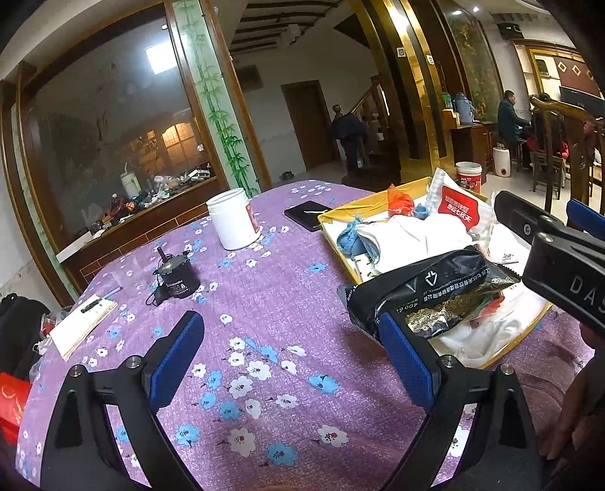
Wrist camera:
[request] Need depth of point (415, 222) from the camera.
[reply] Around 24 cm
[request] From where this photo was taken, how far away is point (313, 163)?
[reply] Around 493 cm
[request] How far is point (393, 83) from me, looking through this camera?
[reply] Around 158 cm
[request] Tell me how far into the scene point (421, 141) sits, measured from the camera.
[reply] Around 169 cm
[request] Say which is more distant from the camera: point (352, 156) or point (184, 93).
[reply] Point (352, 156)
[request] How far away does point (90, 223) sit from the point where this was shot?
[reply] Around 113 cm
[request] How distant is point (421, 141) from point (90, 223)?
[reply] Around 270 cm
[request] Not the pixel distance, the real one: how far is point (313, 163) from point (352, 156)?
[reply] Around 184 cm
